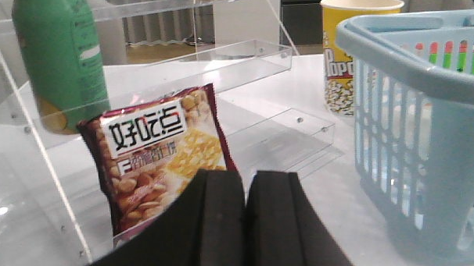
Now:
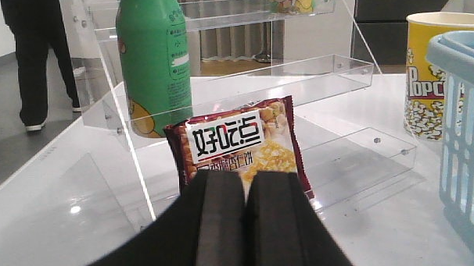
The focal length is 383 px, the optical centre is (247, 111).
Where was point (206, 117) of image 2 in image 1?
[122, 110]
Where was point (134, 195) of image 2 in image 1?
[51, 195]
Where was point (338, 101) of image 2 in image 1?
[264, 84]
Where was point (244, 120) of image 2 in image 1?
[164, 111]
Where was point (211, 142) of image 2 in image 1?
[130, 135]
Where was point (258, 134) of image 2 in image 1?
[180, 123]
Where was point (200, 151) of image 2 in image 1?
[119, 145]
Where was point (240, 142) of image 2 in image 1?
[162, 133]
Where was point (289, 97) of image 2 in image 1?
[210, 85]
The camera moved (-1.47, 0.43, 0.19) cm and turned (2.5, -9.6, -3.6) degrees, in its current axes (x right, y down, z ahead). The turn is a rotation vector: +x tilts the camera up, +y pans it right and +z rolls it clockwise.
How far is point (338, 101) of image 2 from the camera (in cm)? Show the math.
In image 1: (264, 84)
Lens distortion: small
Corrected for the turn = (264, 84) rotated by (-2.5, 9.6, 3.6) degrees = (330, 104)
Shift in x = 330 - 338 = -8 px, too small to triangulate
Estimated depth ≈ 76.2 cm
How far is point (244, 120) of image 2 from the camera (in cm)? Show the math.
In image 1: (164, 111)
Lens distortion: small
Corrected for the turn = (164, 111) rotated by (-2.5, 9.6, 3.6) degrees = (229, 124)
Shift in x = 229 - 244 = -15 px
Pixels from centre = 229 - 247 = -18 px
Depth = (focal length * move right - pixels from centre * move ahead) / shift = (383 * (-1.47) - (-18) * 0.19) / (-15) = (-563.01 - (-3.42)) / (-15) = -559.59 / (-15) = 37.3 cm
